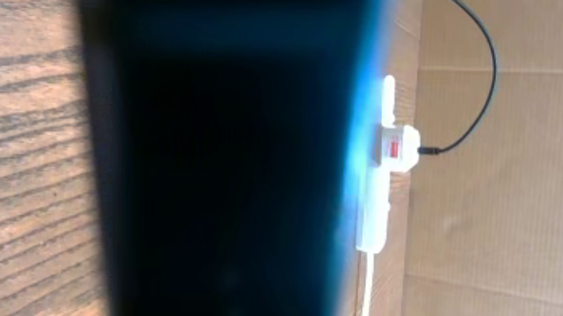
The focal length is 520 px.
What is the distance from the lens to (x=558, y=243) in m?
0.923

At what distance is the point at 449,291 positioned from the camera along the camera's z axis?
0.990m

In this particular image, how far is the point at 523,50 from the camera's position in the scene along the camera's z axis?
91.7 cm

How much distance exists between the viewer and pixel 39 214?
0.591 feet

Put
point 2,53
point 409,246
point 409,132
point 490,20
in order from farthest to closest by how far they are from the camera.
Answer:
point 409,246, point 490,20, point 409,132, point 2,53

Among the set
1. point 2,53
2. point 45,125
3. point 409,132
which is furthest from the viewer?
point 409,132

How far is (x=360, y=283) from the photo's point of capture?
66.9 centimetres

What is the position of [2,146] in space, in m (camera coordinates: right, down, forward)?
(-0.092, -0.003, 0.162)

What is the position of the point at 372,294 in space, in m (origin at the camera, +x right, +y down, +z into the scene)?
(0.123, 0.187, 0.755)

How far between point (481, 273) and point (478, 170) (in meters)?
0.179

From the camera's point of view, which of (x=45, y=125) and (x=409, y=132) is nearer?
(x=45, y=125)

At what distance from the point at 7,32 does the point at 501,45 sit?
0.909 metres

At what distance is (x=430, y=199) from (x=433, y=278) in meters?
0.143

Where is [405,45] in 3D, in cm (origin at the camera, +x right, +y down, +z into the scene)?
(19.2, -17.8, 84.0)

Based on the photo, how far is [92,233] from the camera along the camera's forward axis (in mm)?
208

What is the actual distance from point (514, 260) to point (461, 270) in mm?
86

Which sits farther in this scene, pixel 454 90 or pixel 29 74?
pixel 454 90

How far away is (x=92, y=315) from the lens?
213 mm

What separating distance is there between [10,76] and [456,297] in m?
0.957

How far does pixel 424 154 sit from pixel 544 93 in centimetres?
21.5

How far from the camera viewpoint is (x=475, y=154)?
954 mm

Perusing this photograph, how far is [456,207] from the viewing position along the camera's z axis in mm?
971
